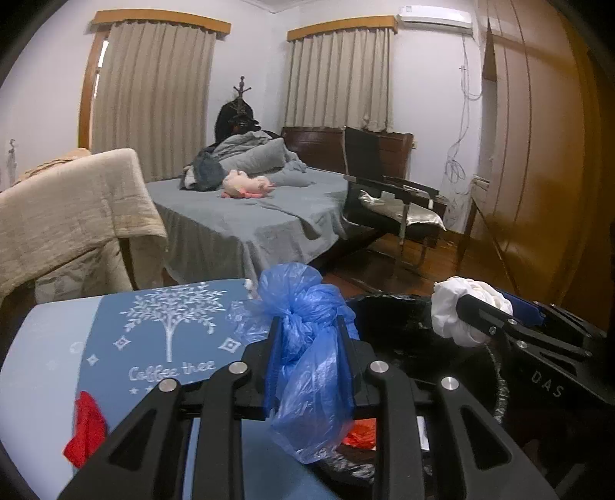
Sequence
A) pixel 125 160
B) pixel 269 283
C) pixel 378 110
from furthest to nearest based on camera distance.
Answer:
pixel 378 110 > pixel 125 160 > pixel 269 283

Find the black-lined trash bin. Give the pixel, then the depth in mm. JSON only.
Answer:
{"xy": [388, 327], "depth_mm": 417}

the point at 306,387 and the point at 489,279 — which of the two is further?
the point at 489,279

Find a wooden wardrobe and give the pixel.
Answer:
(538, 154)

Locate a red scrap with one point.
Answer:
(87, 431)

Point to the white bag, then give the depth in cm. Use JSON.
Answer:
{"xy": [454, 312], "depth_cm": 14.2}

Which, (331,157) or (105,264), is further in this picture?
(331,157)

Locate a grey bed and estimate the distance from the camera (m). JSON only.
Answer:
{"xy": [254, 208], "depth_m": 1.040}

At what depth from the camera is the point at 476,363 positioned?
0.925 feet

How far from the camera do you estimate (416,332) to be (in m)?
0.384

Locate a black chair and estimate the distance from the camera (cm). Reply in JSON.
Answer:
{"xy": [362, 154], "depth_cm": 131.0}

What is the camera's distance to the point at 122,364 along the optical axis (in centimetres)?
24.0

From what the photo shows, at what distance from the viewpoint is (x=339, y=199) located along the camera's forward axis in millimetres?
1417

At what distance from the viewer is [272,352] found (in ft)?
0.292

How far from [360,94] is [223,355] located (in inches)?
108.53

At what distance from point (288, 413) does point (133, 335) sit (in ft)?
1.152

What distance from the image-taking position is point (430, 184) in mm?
2105

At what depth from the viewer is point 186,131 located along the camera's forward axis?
2178 millimetres

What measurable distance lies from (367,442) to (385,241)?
1.964 metres

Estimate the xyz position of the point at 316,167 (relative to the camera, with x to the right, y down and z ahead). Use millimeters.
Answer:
(101, -1187, 2765)

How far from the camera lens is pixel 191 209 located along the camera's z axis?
1.072 m

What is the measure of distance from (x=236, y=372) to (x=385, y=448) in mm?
54

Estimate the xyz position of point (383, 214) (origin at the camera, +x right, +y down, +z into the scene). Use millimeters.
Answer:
(406, -260, 1209)
